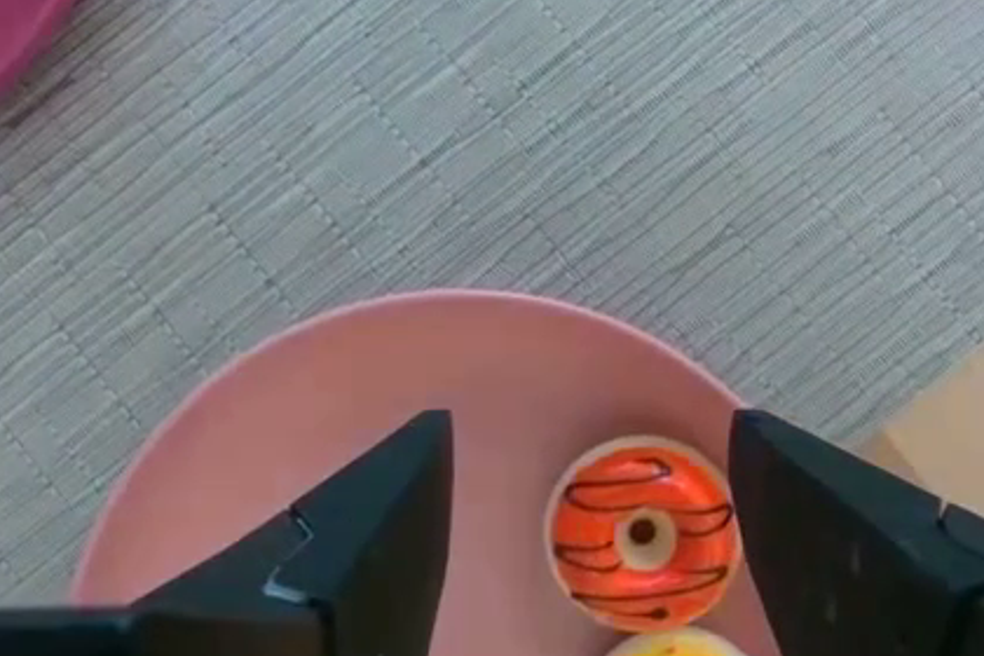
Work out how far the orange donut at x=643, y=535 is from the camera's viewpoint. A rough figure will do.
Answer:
20 cm
